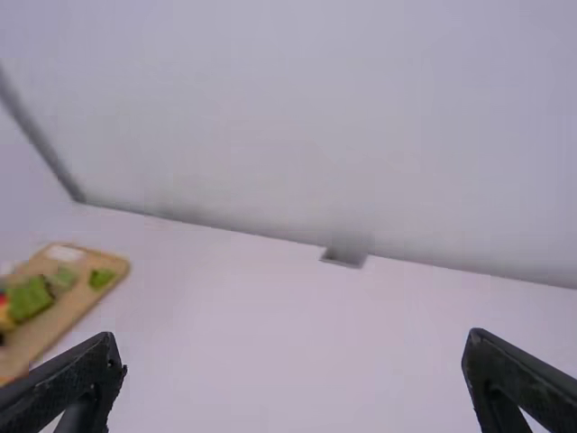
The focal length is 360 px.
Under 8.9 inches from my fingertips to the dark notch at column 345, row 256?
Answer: no
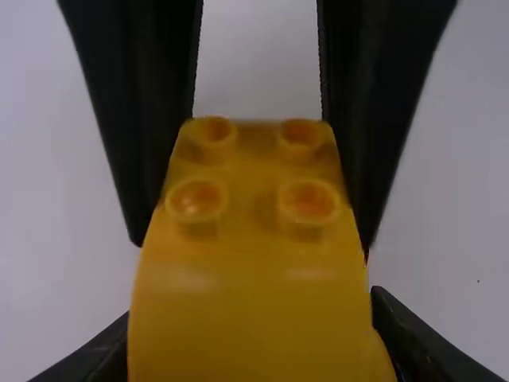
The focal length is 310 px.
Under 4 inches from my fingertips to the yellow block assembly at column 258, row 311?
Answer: yes
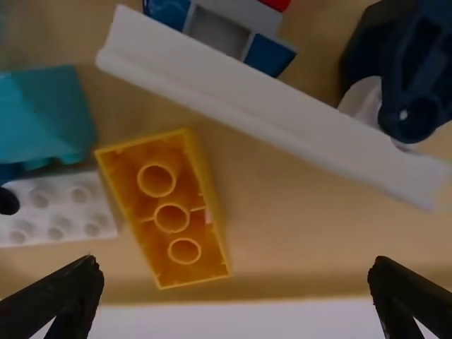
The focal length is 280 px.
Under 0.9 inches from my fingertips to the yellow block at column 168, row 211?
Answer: no
